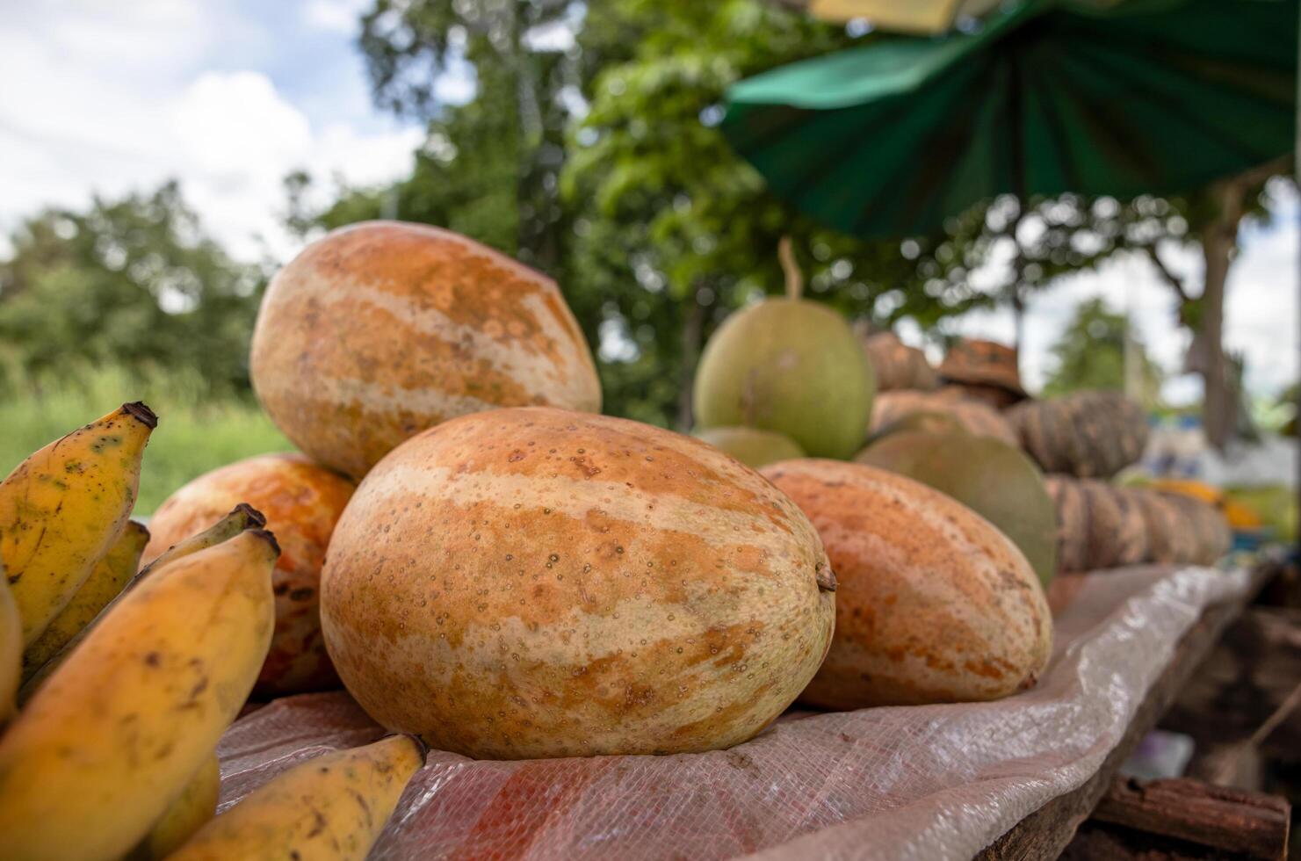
Query: Need depth of the umbrella pole from the camera.
A: 2.67 m
B: 1.46 m
Result: A
